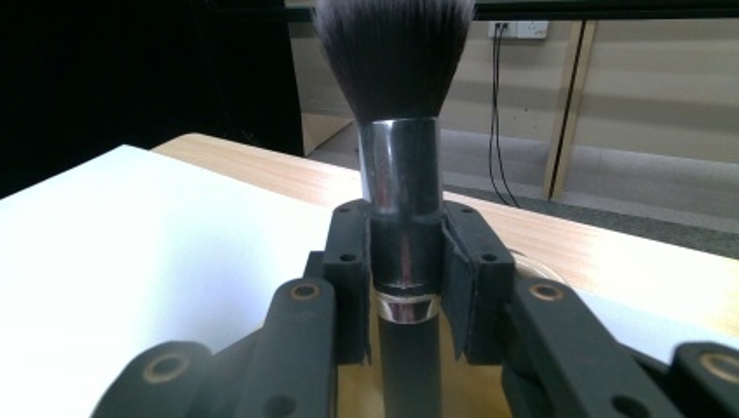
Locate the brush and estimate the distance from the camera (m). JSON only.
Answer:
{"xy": [401, 166], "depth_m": 0.090}

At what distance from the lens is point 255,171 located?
0.48 metres

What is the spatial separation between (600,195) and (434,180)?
1499 millimetres

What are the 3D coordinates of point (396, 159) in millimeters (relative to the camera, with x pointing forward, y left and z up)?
(90, -7, 11)

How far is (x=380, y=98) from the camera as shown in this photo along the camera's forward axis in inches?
3.41

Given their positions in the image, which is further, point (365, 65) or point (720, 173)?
point (720, 173)

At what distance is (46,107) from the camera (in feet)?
2.85

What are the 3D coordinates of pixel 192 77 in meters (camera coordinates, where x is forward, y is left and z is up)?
(1.290, 0.603, 0.447)

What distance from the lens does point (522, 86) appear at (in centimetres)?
123.6

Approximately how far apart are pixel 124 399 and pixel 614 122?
141.3 cm

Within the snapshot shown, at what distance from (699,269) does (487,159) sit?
4.008 ft

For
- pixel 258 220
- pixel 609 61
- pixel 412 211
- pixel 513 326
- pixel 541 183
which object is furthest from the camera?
pixel 541 183

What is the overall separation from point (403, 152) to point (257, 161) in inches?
17.78

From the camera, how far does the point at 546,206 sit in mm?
1406

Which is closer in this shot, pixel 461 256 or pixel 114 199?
pixel 461 256

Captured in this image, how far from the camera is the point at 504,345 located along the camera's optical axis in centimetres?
7.5

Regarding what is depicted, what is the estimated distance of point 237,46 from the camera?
1236 millimetres

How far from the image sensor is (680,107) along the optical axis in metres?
1.07
